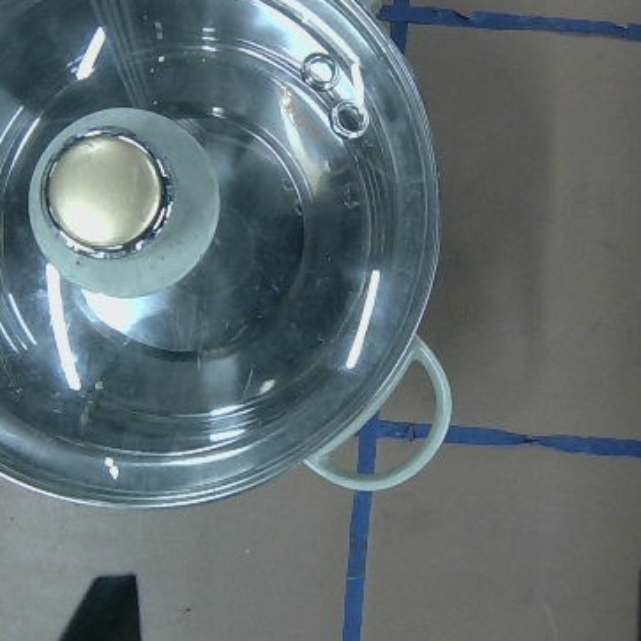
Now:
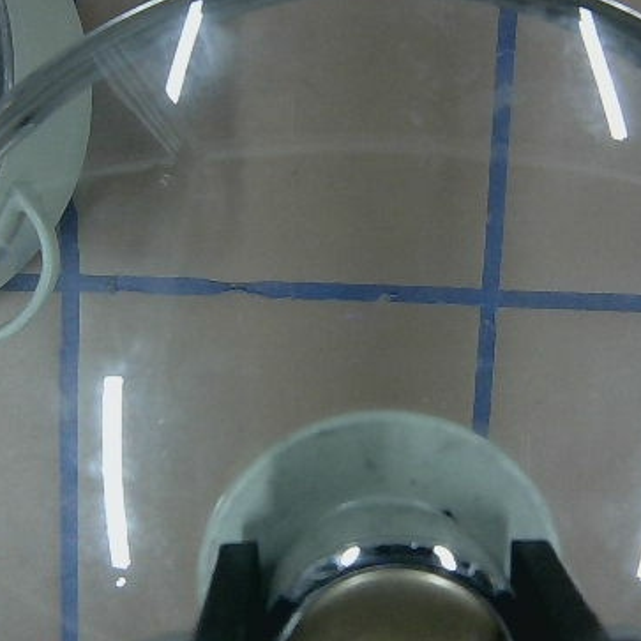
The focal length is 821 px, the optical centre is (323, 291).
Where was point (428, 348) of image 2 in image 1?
out of view
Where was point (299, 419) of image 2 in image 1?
[591, 580]
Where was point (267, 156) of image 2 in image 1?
[571, 313]
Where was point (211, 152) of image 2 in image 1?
[517, 307]
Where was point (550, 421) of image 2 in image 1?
out of view
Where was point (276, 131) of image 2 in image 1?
[584, 290]
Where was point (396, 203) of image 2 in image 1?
out of view
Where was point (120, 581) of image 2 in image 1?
out of view
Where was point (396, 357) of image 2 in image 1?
out of view
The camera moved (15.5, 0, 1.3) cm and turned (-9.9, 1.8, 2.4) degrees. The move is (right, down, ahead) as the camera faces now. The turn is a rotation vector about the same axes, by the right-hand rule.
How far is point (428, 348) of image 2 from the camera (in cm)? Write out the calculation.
Same point in image 1: out of view, so can't triangulate
Estimated depth ≈ 47.4 cm
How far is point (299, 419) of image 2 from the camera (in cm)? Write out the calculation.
Same point in image 1: (591, 580)
Lens distortion: small
Without the rotation = (591, 580) rotated by (9.9, -1.8, -2.4) degrees = (560, 416)
Shift in x = 560 − 299 = 261 px
Pixels from centre = 560 − 323 = 237 px
Depth = (focal length × move right − pixels from centre × move ahead) ÷ shift = (821 × 15.5 − 237 × 1.3) ÷ 261 = (12725.5 − 308.1) ÷ 261 = 12417.4 ÷ 261 = 47.6 cm
